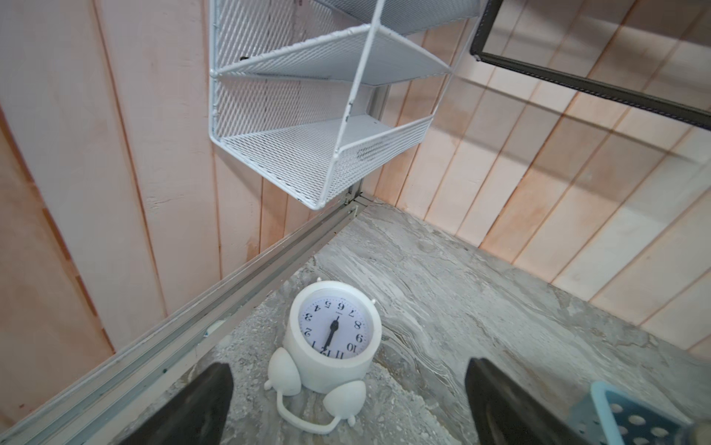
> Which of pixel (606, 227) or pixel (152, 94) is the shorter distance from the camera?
Pixel (152, 94).
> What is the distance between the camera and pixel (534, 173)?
408 mm.
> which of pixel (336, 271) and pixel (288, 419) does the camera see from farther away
Pixel (336, 271).
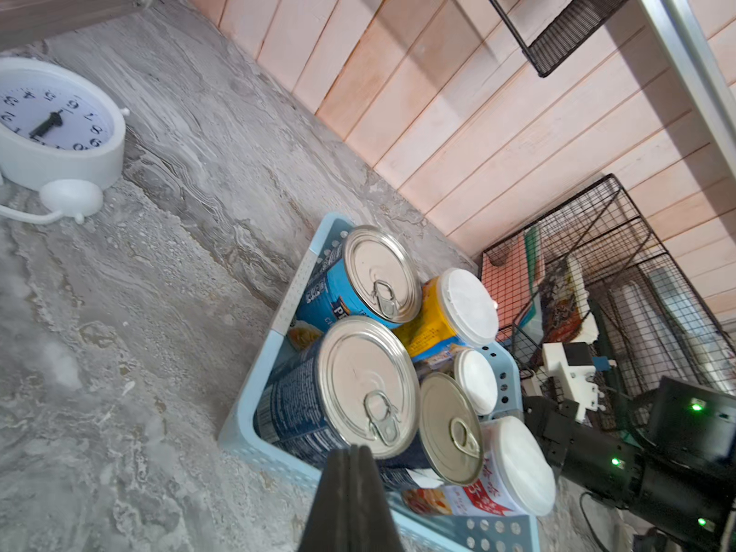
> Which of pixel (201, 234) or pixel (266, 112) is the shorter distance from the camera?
Pixel (201, 234).
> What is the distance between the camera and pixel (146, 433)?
203 mm.
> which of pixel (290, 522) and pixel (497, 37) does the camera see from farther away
Pixel (497, 37).
